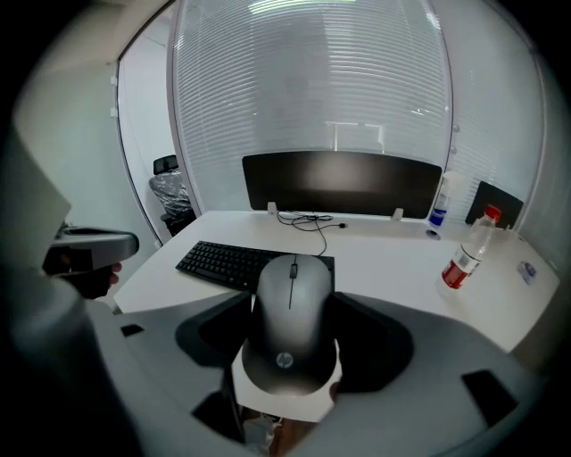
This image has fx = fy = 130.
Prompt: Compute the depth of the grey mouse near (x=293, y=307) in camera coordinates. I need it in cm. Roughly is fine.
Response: The depth is 8 centimeters.

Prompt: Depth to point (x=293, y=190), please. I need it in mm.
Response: The camera is 513 millimeters from point (x=293, y=190).

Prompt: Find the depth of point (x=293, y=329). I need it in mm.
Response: 70 millimeters or so.

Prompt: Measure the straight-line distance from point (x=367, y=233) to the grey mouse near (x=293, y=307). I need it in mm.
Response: It's about 439 millimeters.

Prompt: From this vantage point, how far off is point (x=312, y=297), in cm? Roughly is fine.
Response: Maybe 9 centimeters.

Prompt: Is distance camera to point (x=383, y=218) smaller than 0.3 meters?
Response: nope

